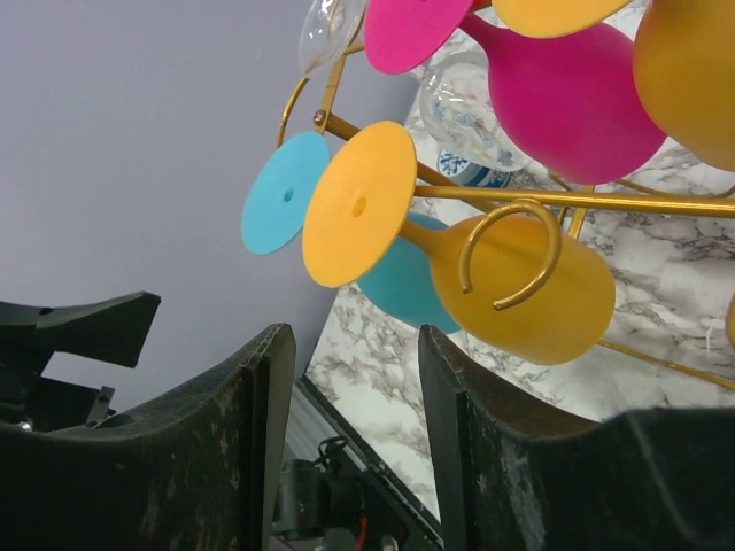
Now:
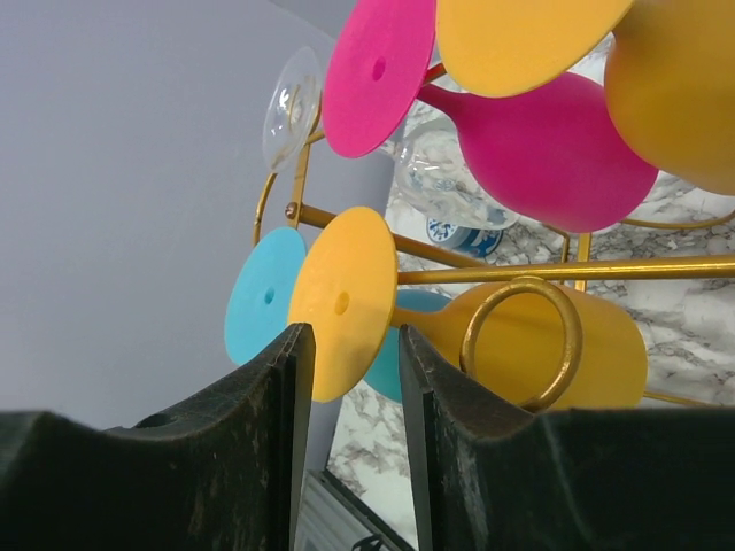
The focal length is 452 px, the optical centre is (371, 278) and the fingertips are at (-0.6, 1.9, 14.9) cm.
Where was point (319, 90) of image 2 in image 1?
[364, 2]
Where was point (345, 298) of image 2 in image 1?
[363, 202]
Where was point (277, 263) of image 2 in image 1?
[299, 165]
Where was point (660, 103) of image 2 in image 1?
[680, 70]
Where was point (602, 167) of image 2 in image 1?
[616, 123]
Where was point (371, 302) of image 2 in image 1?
[387, 209]
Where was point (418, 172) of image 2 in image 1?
[442, 102]
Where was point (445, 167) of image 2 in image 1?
[468, 101]
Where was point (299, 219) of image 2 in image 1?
[325, 127]
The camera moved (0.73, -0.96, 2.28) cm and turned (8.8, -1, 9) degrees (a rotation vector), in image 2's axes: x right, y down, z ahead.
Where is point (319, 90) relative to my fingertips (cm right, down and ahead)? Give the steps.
Match in image 1: (364, 2)
Lens distortion: small
With the camera's turn undone = (364, 2) rotated by (-8.8, 1, -9) degrees = (337, 93)
Parallax in x = 337 − 319 = 18 px
Pixels from centre = 337 − 371 = -34 px
Depth = (focal length × move right − pixels from centre × move ahead) ÷ parallax = (452 × 0.73 − (-34) × 2.28) ÷ 18 = (329.96 − (-77.52)) ÷ 18 = 407.48 ÷ 18 = 22.6 cm
Right of the camera ≈ -2.6 cm
Down from the camera ≈ -9.6 cm
From the fingertips = (right, down, depth) − fingertips = (-2.6, -9.6, 22.6) − (-0.6, 1.9, 14.9) = (-2.0, -11.5, 7.7) cm
Is that point where the fingertips would close? no
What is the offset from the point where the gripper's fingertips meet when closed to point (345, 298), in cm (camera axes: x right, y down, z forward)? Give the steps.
Match in image 1: (363, 202)
Lens distortion: small
With the camera's turn undone = (363, 202) rotated by (-8.8, 1, -9) degrees = (365, 273)
Parallax in y = 273 − 298 = -25 px
Pixels from centre = 273 − 278 = -5 px
Depth = (focal length × move down − pixels from centre × move ahead) ÷ parallax = (452 × (-0.96) − (-5) × 2.28) ÷ (-25) = (-433.92 − (-11.4)) ÷ (-25) = -422.52 ÷ (-25) = 16.9 cm
Right of the camera = (x − centre x) × depth ÷ focal length = (345 − 371) × 16.9 ÷ 452 = -1.0 cm
Down from the camera = (y − centre y) × depth ÷ focal length = (298 − 278) × 16.9 ÷ 452 = 0.7 cm
From the fingertips = (right, down, depth) − fingertips = (-1.0, 0.7, 16.9) − (-0.6, 1.9, 14.9) = (-0.4, -1.2, 2.0) cm
Is that point where the fingertips would close? no
